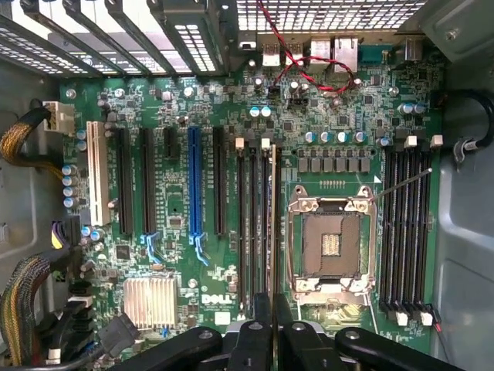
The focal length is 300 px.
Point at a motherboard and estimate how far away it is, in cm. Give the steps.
Location: (217, 191)
Opposite edges: (69, 211), (437, 203)
Size in pixels = sqrt((437 - 69)^2 + (211 - 203)^2) = 368 px
Real size: about 31.9 cm
Depth = focal length * real size / size in pixels = 300 * 31.9 / 368 = 26.0 cm
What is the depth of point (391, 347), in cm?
8.6
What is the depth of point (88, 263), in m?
0.263
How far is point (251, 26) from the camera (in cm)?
20.7
